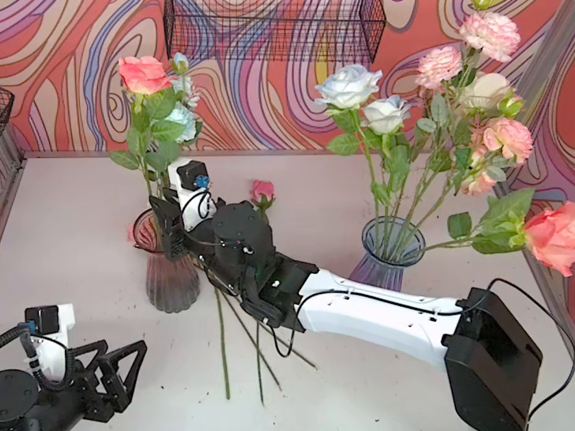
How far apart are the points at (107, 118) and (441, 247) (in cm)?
81.1
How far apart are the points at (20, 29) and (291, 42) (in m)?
0.55
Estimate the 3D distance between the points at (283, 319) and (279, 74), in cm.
66.5
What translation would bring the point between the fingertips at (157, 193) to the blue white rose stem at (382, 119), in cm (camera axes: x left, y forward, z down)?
-33.7, -1.4, -11.0
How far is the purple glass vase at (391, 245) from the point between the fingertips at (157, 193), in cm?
40.0
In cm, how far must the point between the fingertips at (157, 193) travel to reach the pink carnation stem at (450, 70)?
45.5
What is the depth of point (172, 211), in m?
0.69
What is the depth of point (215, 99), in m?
1.17
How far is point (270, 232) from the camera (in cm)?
59.1
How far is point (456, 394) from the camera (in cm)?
49.3
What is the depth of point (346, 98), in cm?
69.3
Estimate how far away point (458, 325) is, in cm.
49.2
